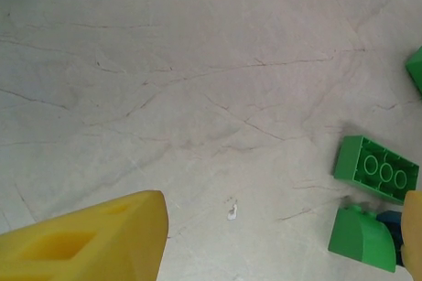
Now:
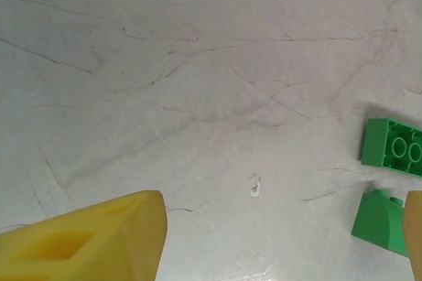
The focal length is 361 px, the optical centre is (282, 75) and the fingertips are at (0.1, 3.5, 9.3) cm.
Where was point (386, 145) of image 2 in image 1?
[358, 160]
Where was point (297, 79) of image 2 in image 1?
[269, 102]
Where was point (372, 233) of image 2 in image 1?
[348, 247]
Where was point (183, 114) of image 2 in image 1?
[159, 143]
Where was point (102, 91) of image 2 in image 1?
[78, 126]
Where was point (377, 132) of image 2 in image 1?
[350, 149]
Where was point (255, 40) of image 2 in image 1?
[228, 67]
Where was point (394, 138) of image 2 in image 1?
[366, 156]
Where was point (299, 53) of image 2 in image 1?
[271, 77]
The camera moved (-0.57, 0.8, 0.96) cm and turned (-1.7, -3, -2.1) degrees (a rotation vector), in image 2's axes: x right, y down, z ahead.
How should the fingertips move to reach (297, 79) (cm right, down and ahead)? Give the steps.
Match in image 1: (269, 102)
Lens distortion: small
Corrected for the turn = (269, 102) rotated by (1.7, 3, 2.1) degrees = (287, 91)
Disparity in y = 91 − 79 = 12 px
Pixels from centre = 91 − 75 = 16 px
Depth = (focal length × move down − pixels from centre × move ahead) / disparity = (361 × 0.8 − 16 × 0.96) / 12 = (288.8 − 15.36) / 12 = 273.44 / 12 = 22.8 cm
Right of the camera = (x − centre x) × depth / focal length = (297 − 282) × 22.8 / 361 = 0.9 cm
Down from the camera = (y − centre y) × depth / focal length = (79 − 75) × 22.8 / 361 = 0.3 cm
Offset = (right, down, depth) − fingertips = (0.9, 0.3, 22.8) − (0.1, 3.5, 9.3) = (0.8, -3.2, 13.5) cm
Would the fingertips close on that exact spot? no
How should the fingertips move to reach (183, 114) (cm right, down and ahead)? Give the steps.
Match in image 1: (159, 143)
Lens distortion: small
Corrected for the turn = (159, 143) rotated by (1.7, 3, 2.1) degrees = (178, 127)
Disparity in y = 127 − 114 = 13 px
Pixels from centre = 127 − 75 = 52 px
Depth = (focal length × move down − pixels from centre × move ahead) / disparity = (361 × 0.8 − 52 × 0.96) / 13 = (288.8 − 49.92) / 13 = 238.88 / 13 = 18.4 cm
Right of the camera = (x − centre x) × depth / focal length = (183 − 282) × 18.4 / 361 = -5.0 cm
Down from the camera = (y − centre y) × depth / focal length = (114 − 75) × 18.4 / 361 = 2.0 cm
Offset = (right, down, depth) − fingertips = (-5.0, 2.0, 18.4) − (0.1, 3.5, 9.3) = (-5.1, -1.5, 9.1) cm
Would the fingertips close on that exact spot? no
